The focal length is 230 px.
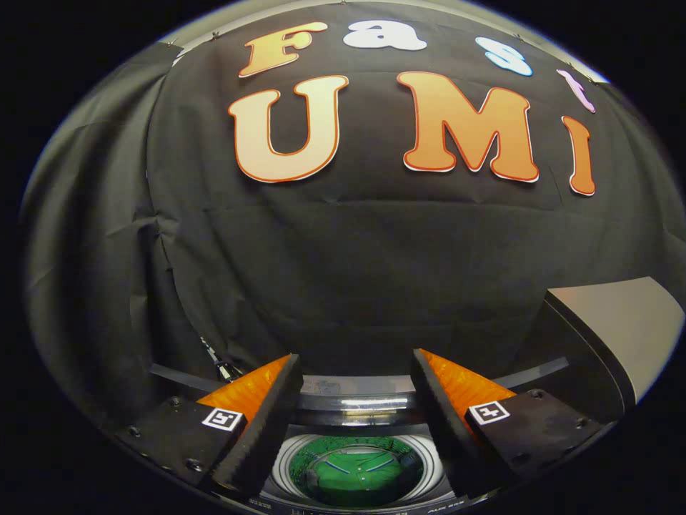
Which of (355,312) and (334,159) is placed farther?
(355,312)

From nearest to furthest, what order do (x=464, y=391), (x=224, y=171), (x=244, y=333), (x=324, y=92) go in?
(x=464, y=391) → (x=324, y=92) → (x=224, y=171) → (x=244, y=333)

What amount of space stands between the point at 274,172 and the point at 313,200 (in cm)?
12.8

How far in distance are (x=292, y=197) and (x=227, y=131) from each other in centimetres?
30.7

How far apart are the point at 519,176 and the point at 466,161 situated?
16.2cm

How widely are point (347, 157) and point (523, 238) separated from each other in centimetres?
51.5

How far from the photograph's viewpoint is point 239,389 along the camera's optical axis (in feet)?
0.30

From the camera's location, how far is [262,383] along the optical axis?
0.339ft

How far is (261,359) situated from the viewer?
714 millimetres

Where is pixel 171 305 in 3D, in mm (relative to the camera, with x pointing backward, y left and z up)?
(-554, 538, -169)

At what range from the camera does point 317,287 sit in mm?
602

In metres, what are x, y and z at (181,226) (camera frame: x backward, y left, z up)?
(-0.545, 0.473, 0.105)

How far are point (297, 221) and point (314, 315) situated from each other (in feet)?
1.00

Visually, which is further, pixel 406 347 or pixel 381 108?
pixel 406 347

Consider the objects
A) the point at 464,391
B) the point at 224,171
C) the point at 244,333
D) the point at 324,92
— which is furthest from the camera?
the point at 244,333

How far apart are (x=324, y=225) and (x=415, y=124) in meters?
0.35

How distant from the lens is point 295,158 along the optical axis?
0.49m

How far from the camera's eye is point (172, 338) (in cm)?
54.4

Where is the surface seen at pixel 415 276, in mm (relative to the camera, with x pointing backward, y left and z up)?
(-554, -181, -54)

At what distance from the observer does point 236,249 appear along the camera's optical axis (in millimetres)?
597

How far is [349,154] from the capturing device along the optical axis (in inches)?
18.54

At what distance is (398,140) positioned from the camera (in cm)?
44.2
